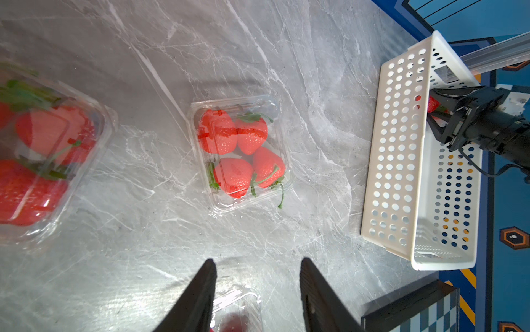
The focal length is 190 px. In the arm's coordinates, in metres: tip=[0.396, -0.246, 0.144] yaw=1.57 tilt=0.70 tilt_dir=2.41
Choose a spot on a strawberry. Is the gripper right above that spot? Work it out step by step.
Strawberry: pixel (216, 132)
Going straight down, the gripper lands at: (204, 215)
Error right in the image ≈ 0.001 m
Error up in the image ≈ 0.080 m
Image right, in the arm's axes = (cos(yaw), sin(yaw)) = (cos(1.57), sin(1.57)) = (0.001, 1.000)
Image up, in the arm's axes = (-sin(yaw), cos(yaw)) = (-1.000, 0.001)
Move = error right · image right + error up · image up = 0.001 · (0.001, 1.000) + 0.080 · (-1.000, 0.001) = (-0.080, 0.001) m
New position = tip + move = (0.396, -0.246) + (-0.080, 0.001) = (0.316, -0.245) m
Distance to move = √((-0.080)² + 0.001²) = 0.080 m
Lined up (within 0.02 m)? 0.080 ≥ 0.02, so no
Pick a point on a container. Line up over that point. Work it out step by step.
Container: pixel (236, 133)
Going straight down, the gripper lands at: (204, 215)
Error right in the image ≈ 0.022 m
Error up in the image ≈ 0.081 m
Image right, in the arm's axes = (cos(yaw), sin(yaw)) = (cos(1.57), sin(1.57)) = (0.001, 1.000)
Image up, in the arm's axes = (-sin(yaw), cos(yaw)) = (-1.000, 0.001)
Move = error right · image right + error up · image up = 0.022 · (0.001, 1.000) + 0.081 · (-1.000, 0.001) = (-0.081, 0.022) m
New position = tip + move = (0.396, -0.246) + (-0.081, 0.022) = (0.315, -0.224) m
Distance to move = √((-0.081)² + 0.022²) = 0.084 m
Lined up to begin with (within 0.02 m)? 0.084 ≥ 0.02, so no
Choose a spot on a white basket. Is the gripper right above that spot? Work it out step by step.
White basket: pixel (405, 216)
Going straight down, the gripper lands at: (204, 215)
Error right in the image ≈ 0.274 m
Error up in the image ≈ -0.017 m
Image right, in the arm's axes = (cos(yaw), sin(yaw)) = (cos(1.57), sin(1.57)) = (0.001, 1.000)
Image up, in the arm's axes = (-sin(yaw), cos(yaw)) = (-1.000, 0.001)
Move = error right · image right + error up · image up = 0.274 · (0.001, 1.000) + (-0.017) · (-1.000, 0.001) = (0.017, 0.274) m
New position = tip + move = (0.396, -0.246) + (0.017, 0.274) = (0.413, 0.028) m
Distance to move = √(0.017² + 0.274²) = 0.275 m
Lined up (within 0.02 m)? 0.275 ≥ 0.02, so no
